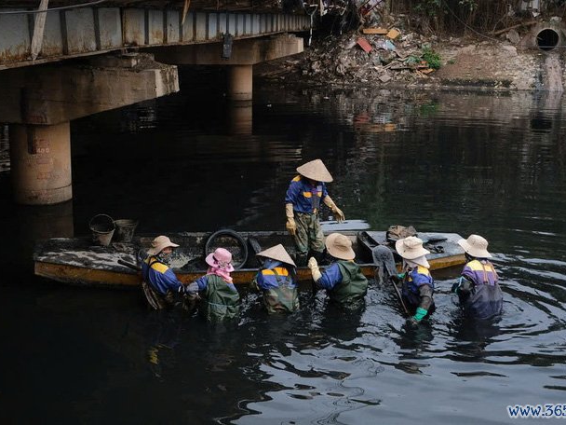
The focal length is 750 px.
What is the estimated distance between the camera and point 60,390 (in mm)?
8195

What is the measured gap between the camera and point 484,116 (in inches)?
1222

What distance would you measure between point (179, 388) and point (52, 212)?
807 centimetres

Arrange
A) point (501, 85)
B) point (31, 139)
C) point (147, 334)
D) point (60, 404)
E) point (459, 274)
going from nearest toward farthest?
point (60, 404) → point (147, 334) → point (459, 274) → point (31, 139) → point (501, 85)

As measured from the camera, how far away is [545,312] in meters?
10.4

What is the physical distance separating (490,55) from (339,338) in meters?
35.3

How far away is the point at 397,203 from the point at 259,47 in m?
18.0

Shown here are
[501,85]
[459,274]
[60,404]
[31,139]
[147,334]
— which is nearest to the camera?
[60,404]

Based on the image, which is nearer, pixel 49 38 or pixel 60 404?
pixel 60 404

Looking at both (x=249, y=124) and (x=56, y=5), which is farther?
(x=249, y=124)

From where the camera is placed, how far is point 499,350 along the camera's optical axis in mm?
9258

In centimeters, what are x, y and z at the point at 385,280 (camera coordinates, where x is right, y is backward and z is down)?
(158, -1154, 104)

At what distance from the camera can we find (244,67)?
113 ft

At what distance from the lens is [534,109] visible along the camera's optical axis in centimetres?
3356

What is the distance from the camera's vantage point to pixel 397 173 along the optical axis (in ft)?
65.7

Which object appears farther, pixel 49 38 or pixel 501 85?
pixel 501 85

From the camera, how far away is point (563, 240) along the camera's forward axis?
45.7 feet

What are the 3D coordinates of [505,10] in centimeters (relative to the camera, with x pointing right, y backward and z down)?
(1286, -4344, -1167)

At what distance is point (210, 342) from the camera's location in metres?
9.45

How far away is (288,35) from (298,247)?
24.3m

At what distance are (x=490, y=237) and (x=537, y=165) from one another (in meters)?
7.86

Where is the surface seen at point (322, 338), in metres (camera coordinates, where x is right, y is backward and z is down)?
(0.51, -9.63, 1.62)

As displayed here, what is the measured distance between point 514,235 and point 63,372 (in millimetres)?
9085
